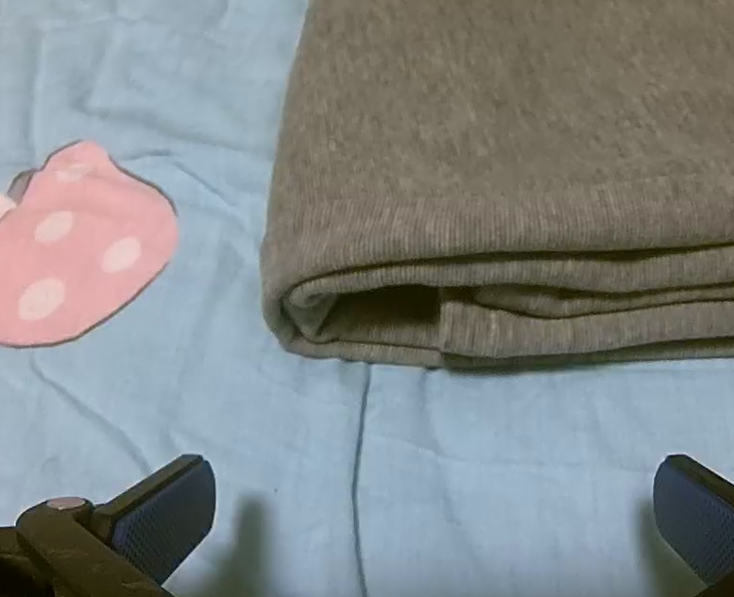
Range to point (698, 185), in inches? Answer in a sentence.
In camera coordinates, point (698, 185) has a depth of 7.5 inches.
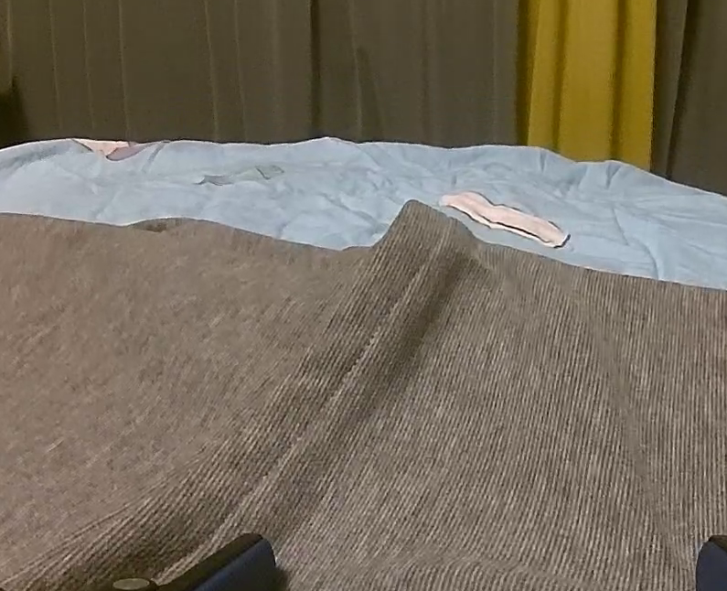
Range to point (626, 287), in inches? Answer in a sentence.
In camera coordinates, point (626, 287) has a depth of 8.4 inches.
